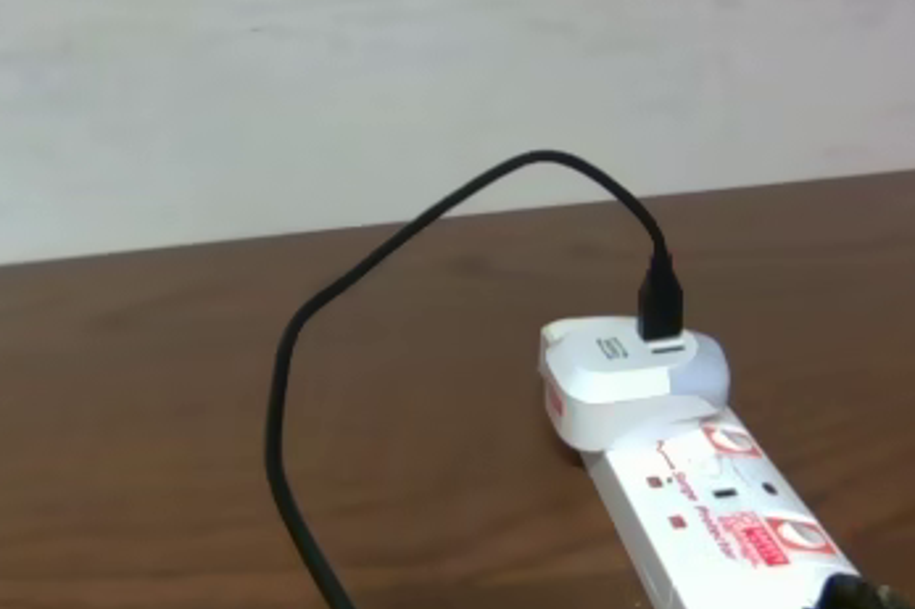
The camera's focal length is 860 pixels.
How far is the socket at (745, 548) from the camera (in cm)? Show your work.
Physical size ≈ 6.6 cm
Edges: (649, 596), (812, 515)
Apparent size = √((812 - 649)² + (596 - 515)²) = 182 px
Distance = focal length × physical size / apparent size = 860 × 6.6 / 182 = 31.2 cm
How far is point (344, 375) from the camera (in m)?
0.453
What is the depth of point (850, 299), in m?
0.478
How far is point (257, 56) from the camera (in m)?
0.564
